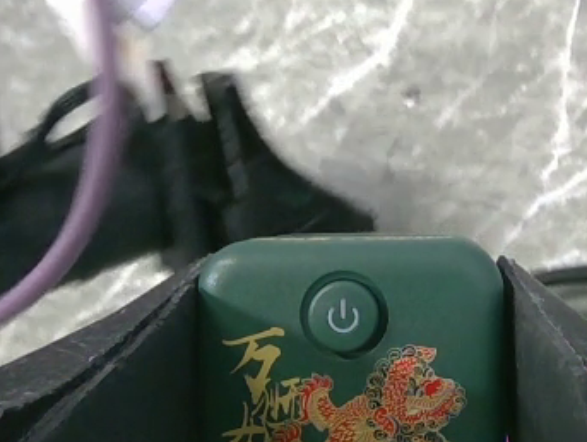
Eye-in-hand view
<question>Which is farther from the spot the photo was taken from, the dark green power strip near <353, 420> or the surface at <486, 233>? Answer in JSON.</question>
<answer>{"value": "surface at <486, 233>"}</answer>
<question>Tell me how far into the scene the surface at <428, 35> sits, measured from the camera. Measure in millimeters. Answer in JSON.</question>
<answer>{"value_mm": 401}</answer>
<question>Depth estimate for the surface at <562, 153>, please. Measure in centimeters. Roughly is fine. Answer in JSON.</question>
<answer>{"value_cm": 33}</answer>
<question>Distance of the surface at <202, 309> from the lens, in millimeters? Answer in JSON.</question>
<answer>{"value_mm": 125}</answer>
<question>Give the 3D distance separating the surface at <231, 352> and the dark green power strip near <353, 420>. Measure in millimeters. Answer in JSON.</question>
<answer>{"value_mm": 24}</answer>
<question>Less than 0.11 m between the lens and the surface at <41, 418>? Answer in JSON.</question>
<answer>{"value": true}</answer>
